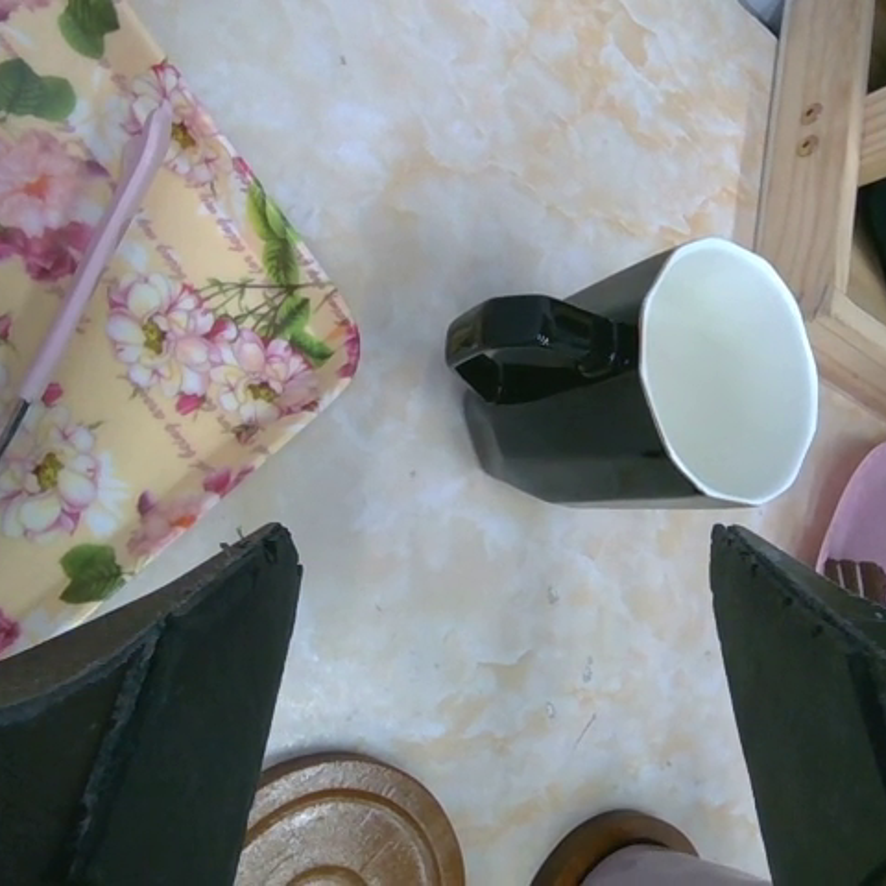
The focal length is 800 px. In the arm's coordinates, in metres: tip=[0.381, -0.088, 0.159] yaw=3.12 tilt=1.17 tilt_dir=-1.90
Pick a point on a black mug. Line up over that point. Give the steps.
Black mug: pixel (643, 388)
Spot straight below the gripper: (255, 572)
Error right in the image ≈ 0.070 m
Error up in the image ≈ 0.049 m
Image right, in the arm's axes = (cos(yaw), sin(yaw)) = (cos(3.12), sin(3.12)) = (-1.000, 0.022)
Image up, in the arm's axes = (-sin(yaw), cos(yaw)) = (-0.022, -1.000)
Move = error right · image right + error up · image up = 0.070 · (-1.000, 0.022) + 0.049 · (-0.022, -1.000) = (-0.071, -0.047) m
Goal = tip + move = (0.381, -0.088) + (-0.071, -0.047) = (0.310, -0.135) m
Length of the move = √((-0.071)² + (-0.047)²) = 0.085 m
Lined up before moving (within 0.02 m)? 0.085 ≥ 0.02, so no
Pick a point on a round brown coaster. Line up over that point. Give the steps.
Round brown coaster: pixel (349, 826)
Spot straight below the gripper: (255, 572)
Error right in the image ≈ 0.037 m
Error up in the image ≈ -0.082 m
Image right, in the arm's axes = (cos(yaw), sin(yaw)) = (cos(3.12), sin(3.12)) = (-1.000, 0.022)
Image up, in the arm's axes = (-sin(yaw), cos(yaw)) = (-0.022, -1.000)
Move = error right · image right + error up · image up = 0.037 · (-1.000, 0.022) + (-0.082) · (-0.022, -1.000) = (-0.035, 0.083) m
Goal = tip + move = (0.381, -0.088) + (-0.035, 0.083) = (0.346, -0.005) m
Length of the move = √((-0.035)² + 0.083²) = 0.090 m
Lined up before moving (within 0.02 m)? 0.090 ≥ 0.02, so no
